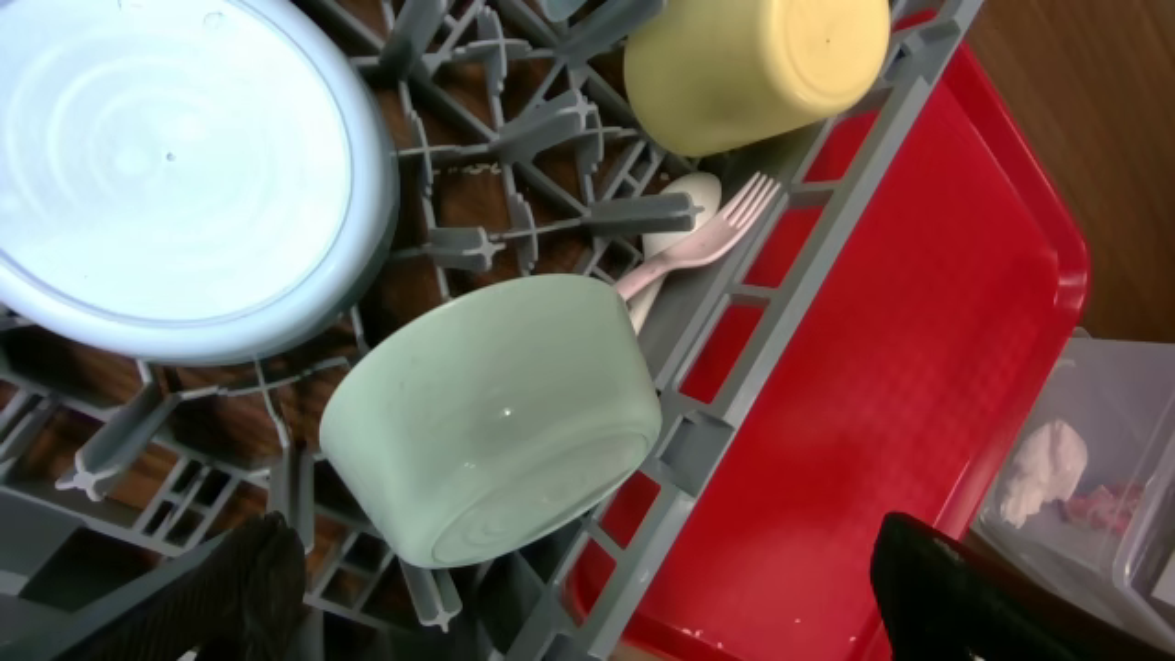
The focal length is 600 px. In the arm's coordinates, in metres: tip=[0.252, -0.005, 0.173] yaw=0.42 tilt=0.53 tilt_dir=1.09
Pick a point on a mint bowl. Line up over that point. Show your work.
Mint bowl: at (496, 432)
Going straight down, the gripper lands at: (466, 418)
Error right in the image ≈ 0.008 m
Error up in the image ≈ -0.005 m
Image right, in the arm's axes = (cos(yaw), sin(yaw)) = (cos(0.42), sin(0.42)) = (0.913, 0.408)
Image up, in the arm's axes = (-sin(yaw), cos(yaw)) = (-0.408, 0.913)
Move = error right × image right + error up × image up = 0.008 × (0.913, 0.408) + (-0.005) × (-0.408, 0.913) = (0.009, -0.001) m
New position = tip + move = (0.252, -0.005) + (0.009, -0.001) = (0.261, -0.006) m
Distance to move = √(0.009² + (-0.001)²) = 0.009 m
Lined up already (within 0.02 m)? 0.009 < 0.02, so yes
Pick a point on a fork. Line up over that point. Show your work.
Fork: at (737, 210)
Going straight down, the gripper lands at: (466, 418)
Error right in the image ≈ 0.131 m
Error up in the image ≈ 0.065 m
Image right, in the arm's axes = (cos(yaw), sin(yaw)) = (cos(0.42), sin(0.42)) = (0.913, 0.408)
Image up, in the arm's axes = (-sin(yaw), cos(yaw)) = (-0.408, 0.913)
Move = error right × image right + error up × image up = 0.131 × (0.913, 0.408) + 0.065 × (-0.408, 0.913) = (0.093, 0.113) m
New position = tip + move = (0.252, -0.005) + (0.093, 0.113) = (0.345, 0.108) m
Distance to move = √(0.093² + 0.113²) = 0.146 m
Lined up already (within 0.02 m)? 0.146 ≥ 0.02, so no
